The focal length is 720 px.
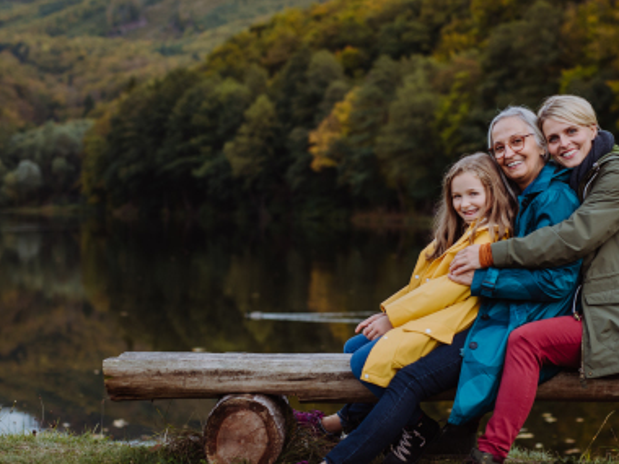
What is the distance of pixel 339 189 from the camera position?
61136mm

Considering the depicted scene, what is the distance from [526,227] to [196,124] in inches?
2796

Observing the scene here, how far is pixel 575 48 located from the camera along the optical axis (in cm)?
4172

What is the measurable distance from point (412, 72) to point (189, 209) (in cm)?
3113

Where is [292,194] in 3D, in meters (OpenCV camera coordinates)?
(-1.54, -3.47, 66.79)

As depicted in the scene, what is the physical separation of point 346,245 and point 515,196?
2926cm

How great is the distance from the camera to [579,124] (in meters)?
3.91

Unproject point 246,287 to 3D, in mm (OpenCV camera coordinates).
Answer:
(-1626, 1444, 19048)

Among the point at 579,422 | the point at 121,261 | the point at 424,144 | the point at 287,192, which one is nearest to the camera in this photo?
the point at 579,422

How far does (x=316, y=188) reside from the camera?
62302mm

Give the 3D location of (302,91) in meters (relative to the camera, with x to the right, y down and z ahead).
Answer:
(-0.64, -12.78, 65.75)

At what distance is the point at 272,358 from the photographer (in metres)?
4.21

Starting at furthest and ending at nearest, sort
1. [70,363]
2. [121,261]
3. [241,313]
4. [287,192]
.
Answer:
[287,192], [121,261], [241,313], [70,363]

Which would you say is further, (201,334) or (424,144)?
(424,144)

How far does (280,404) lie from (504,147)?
200 cm

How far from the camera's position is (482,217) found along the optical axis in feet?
13.3

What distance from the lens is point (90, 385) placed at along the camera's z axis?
10.2 metres

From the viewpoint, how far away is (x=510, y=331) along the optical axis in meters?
3.75

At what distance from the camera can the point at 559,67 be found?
42.4m

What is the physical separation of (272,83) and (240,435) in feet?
231

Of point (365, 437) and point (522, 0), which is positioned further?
point (522, 0)

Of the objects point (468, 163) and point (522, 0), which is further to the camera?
point (522, 0)

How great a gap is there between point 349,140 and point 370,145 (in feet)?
6.05
